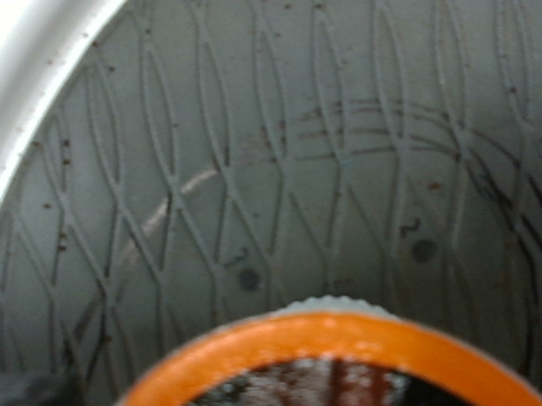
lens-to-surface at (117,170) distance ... 92 mm
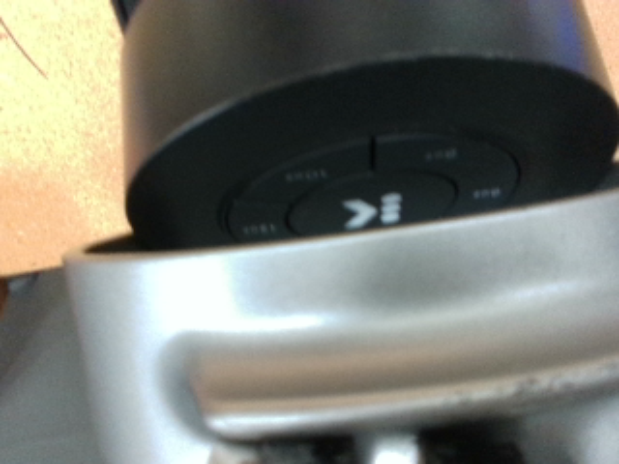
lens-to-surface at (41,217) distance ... 555 mm
